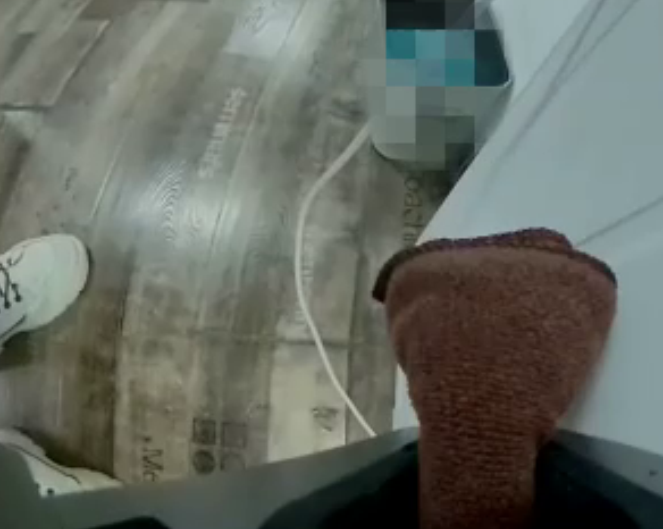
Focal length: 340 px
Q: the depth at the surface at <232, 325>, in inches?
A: 18.3
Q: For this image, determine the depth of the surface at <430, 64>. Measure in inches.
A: 14.9
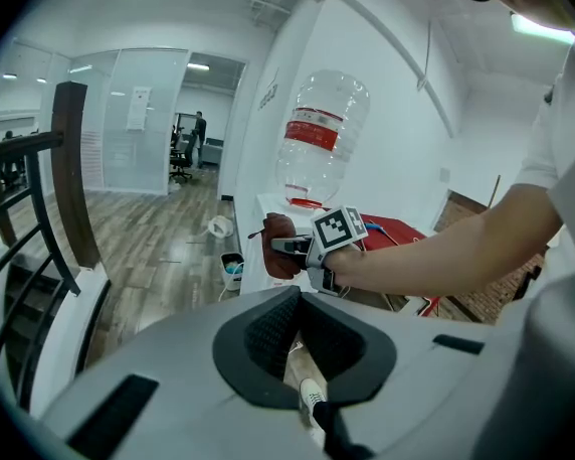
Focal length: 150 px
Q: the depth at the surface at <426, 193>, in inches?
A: 58.5
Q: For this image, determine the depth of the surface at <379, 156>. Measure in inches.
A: 37.8
